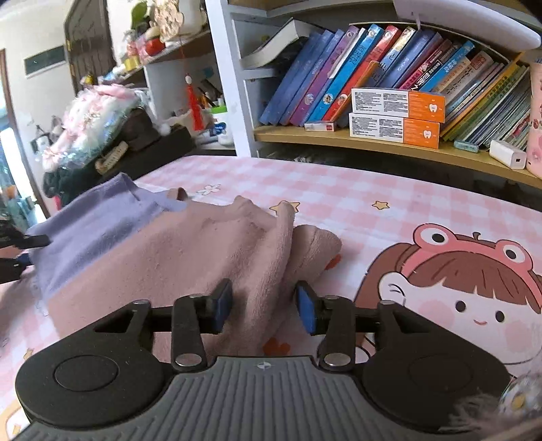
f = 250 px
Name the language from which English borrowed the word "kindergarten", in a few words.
It came from German.
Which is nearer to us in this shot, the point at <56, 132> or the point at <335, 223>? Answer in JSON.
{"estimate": "point at <335, 223>"}
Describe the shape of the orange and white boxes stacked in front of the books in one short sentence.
They are rectangular.
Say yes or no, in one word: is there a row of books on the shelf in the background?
Yes
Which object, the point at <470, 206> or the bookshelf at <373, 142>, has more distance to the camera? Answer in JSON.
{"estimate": "bookshelf at <373, 142>"}
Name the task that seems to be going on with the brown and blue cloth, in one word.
Folding
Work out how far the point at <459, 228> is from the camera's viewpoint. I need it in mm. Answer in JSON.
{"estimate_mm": 198}
